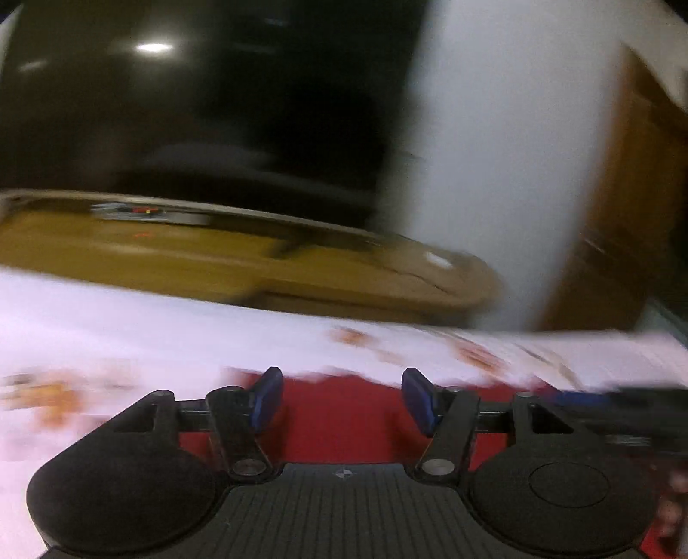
the point at (x=342, y=351) depth (millimeters): 265
distance from camera to the point at (x=597, y=264) (millimeters): 1084
closer: the point at (x=188, y=101) or the point at (x=494, y=209): point at (x=188, y=101)
deeper object, the point at (x=398, y=68) vs the point at (x=438, y=461): point at (x=398, y=68)
the point at (x=174, y=227) z distance from camera (millimeters): 630
the point at (x=494, y=209) to the point at (x=438, y=461) straight line (millimeters): 1156
the point at (x=398, y=68) ↔ the point at (x=342, y=351) distance (millimeters): 615
